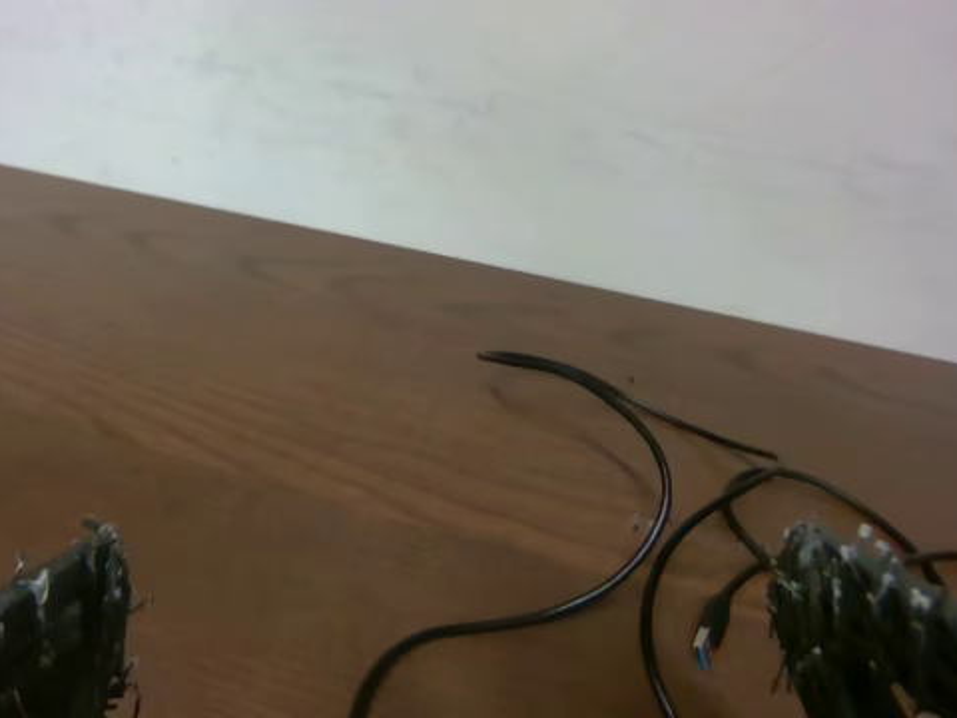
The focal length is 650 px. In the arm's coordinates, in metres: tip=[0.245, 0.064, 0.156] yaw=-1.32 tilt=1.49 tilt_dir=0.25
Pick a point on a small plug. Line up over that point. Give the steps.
Small plug: pixel (714, 617)
Where the gripper would land: below the image
Gap right in the image ≈ 0.142 m
Gap up in the image ≈ 0.135 m
Image right, in the arm's axes = (cos(yaw), sin(yaw)) = (cos(-1.32), sin(-1.32)) = (0.248, -0.969)
Image up, in the arm's axes = (-sin(yaw), cos(yaw)) = (0.969, 0.248)
Move = gap right · image right + gap up · image up = 0.142 · (0.248, -0.969) + 0.135 · (0.969, 0.248) = (0.166, -0.104) m
Target = tip + move = (0.245, 0.064) + (0.166, -0.104) = (0.411, -0.040) m
Length of the move = √(0.166² + (-0.104)²) = 0.196 m
Lined up before moving (within 0.02 m)? 0.196 ≥ 0.02, so no
